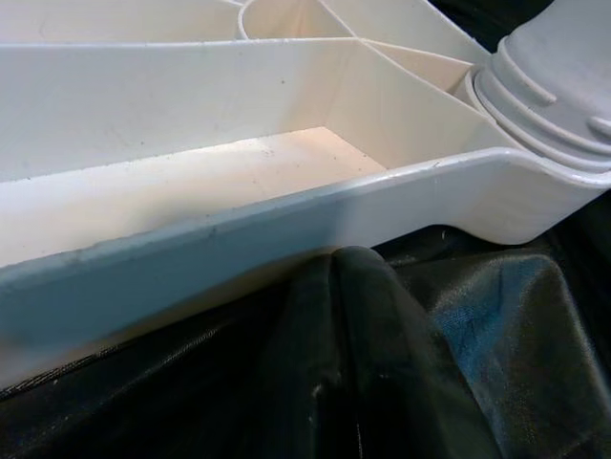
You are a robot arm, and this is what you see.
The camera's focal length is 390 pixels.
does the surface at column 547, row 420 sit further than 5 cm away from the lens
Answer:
yes
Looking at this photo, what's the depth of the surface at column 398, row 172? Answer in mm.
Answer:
81 mm or so.
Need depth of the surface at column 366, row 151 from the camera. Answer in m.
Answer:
It's about 0.155 m away.
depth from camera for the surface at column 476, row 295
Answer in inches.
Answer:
Roughly 4.5 in from the viewpoint.
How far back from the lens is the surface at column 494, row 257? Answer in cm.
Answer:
Looks like 12.7 cm.
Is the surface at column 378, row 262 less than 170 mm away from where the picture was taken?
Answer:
yes
